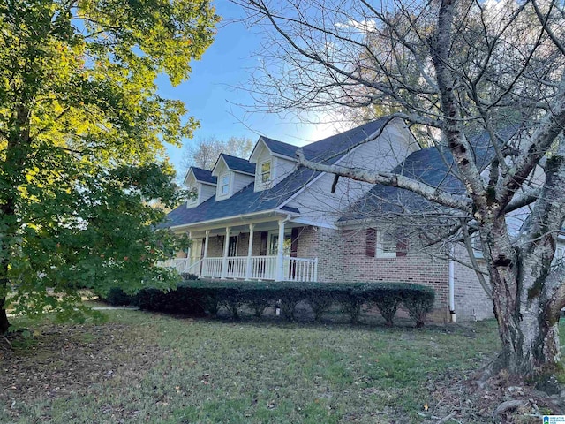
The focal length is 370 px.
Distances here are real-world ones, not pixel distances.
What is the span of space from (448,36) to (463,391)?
3.98m

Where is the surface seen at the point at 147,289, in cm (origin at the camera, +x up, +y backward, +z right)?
(-267, -1281, -465)

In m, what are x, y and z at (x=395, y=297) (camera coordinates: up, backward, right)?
(-2.15, -9.35, 2.86)

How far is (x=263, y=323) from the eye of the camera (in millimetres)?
9891

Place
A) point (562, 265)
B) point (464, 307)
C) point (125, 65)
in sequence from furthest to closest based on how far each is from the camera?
point (464, 307) > point (125, 65) > point (562, 265)

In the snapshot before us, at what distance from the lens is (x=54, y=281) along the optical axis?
6.03 meters

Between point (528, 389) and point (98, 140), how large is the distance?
27.9ft

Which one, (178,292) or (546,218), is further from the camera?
(178,292)

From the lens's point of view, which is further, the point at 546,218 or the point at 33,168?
the point at 33,168

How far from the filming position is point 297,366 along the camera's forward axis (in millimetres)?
5738

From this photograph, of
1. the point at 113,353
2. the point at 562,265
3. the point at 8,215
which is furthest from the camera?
the point at 113,353

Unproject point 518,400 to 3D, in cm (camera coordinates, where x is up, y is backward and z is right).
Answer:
(-188, -370, 236)

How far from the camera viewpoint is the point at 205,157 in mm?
37094

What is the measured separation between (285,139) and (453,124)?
6.84 ft

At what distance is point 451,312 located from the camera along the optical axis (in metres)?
10.3

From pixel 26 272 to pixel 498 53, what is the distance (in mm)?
7530

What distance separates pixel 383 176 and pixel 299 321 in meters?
6.76

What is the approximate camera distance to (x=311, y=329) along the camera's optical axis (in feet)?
29.2

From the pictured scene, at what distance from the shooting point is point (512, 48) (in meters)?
4.63

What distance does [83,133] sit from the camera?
8703 millimetres

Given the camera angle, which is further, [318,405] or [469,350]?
[469,350]

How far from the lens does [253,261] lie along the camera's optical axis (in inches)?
566

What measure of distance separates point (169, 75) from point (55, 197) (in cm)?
454
